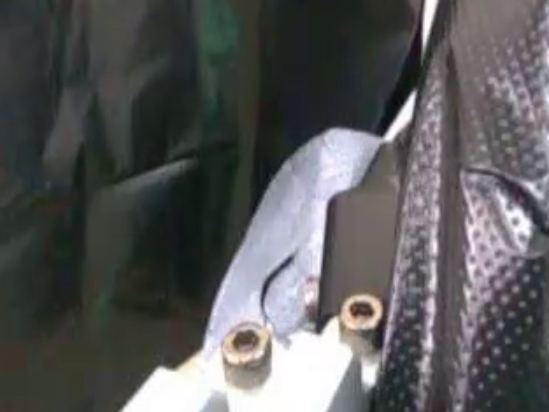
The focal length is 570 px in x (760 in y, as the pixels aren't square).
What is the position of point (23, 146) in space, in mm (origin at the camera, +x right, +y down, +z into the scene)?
(-115, -21, 284)

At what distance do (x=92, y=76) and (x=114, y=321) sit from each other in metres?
0.117

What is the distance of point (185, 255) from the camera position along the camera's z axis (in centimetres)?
35.9

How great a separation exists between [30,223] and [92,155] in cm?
3.8

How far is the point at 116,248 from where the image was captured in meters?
0.343

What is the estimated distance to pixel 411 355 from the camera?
0.268ft

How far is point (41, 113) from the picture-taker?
0.284 metres

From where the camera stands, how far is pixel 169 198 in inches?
13.58

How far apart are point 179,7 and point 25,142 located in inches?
3.52

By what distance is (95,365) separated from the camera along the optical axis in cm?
36.1

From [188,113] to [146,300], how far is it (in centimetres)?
9.2

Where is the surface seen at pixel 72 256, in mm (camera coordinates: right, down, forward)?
(-108, 21, 331)

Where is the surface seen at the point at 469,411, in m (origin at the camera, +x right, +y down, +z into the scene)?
(0.027, 0.021, 0.075)

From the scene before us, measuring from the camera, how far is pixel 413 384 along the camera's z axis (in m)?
0.081

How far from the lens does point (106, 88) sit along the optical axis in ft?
0.994

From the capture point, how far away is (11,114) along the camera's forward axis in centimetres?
27.2

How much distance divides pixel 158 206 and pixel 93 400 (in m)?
0.101
